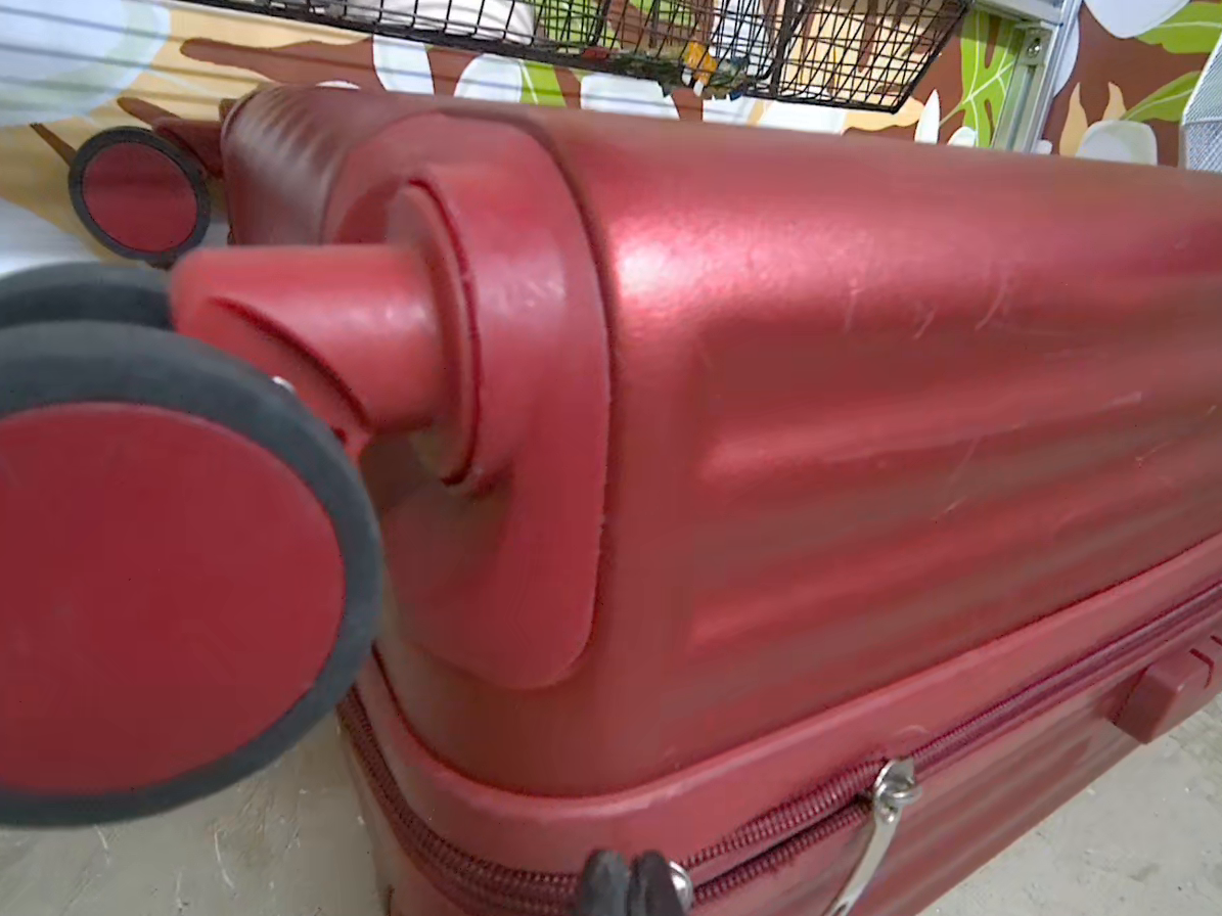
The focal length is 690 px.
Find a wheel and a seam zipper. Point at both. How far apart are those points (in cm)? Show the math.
Wheel: pixel (65, 596), depth ≈ 7.1 cm
Seam zipper: pixel (501, 889), depth ≈ 12.5 cm
Offset in the image plane ≈ 6.7 cm
Depth offset = 12.5 − 7.1 = 5.4 cm
Straight-line distance = √(offset in the image plane² + depth offset²) = √(6.7² + 5.4²) = 8.6 cm
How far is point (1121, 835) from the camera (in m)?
0.308
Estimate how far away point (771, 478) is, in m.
0.110
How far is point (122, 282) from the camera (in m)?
0.084
